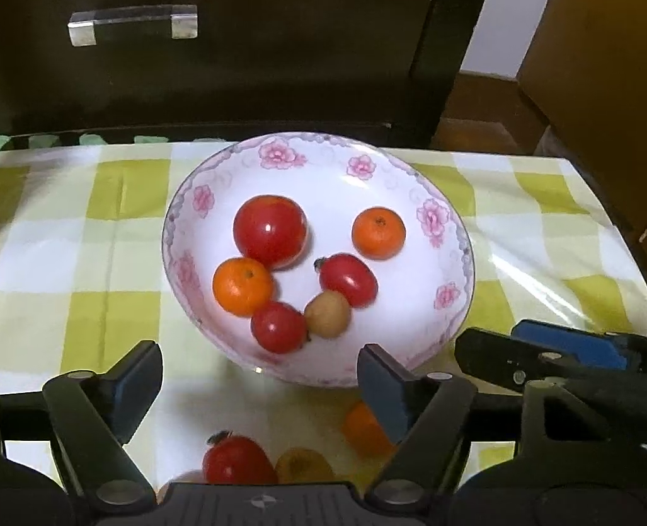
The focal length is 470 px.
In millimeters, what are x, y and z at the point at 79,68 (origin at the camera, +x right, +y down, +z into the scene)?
(-181, -147, 300)

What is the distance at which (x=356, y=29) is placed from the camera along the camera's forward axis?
1.112 feet

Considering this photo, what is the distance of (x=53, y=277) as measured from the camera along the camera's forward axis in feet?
0.839

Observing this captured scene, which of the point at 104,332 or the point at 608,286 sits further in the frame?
the point at 608,286

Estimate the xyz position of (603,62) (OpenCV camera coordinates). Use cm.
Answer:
(50.8, -33.9, 67.2)

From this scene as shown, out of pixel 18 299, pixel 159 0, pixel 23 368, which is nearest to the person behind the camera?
pixel 23 368

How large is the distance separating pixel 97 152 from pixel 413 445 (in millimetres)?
328

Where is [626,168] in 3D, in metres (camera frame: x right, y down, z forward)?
(0.519, -0.151, 0.668)

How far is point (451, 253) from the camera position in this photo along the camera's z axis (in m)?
0.290

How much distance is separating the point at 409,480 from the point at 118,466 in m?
0.046

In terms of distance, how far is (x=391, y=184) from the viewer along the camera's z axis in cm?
32.3

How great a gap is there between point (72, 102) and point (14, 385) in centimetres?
22.8

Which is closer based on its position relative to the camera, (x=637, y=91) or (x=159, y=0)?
(x=159, y=0)

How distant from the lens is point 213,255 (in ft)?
0.902

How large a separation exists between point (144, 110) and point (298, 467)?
0.964ft

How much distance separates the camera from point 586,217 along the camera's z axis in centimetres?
35.3

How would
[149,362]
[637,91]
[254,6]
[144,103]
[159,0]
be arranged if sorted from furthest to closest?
[637,91], [144,103], [254,6], [159,0], [149,362]

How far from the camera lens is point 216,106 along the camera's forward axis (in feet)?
1.201

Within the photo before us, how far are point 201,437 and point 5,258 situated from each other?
17.3 cm

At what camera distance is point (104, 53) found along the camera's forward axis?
11.69 inches

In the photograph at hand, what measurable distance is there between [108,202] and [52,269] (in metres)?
0.064

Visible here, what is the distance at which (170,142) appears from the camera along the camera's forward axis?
339mm

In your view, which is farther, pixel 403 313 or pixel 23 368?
pixel 403 313
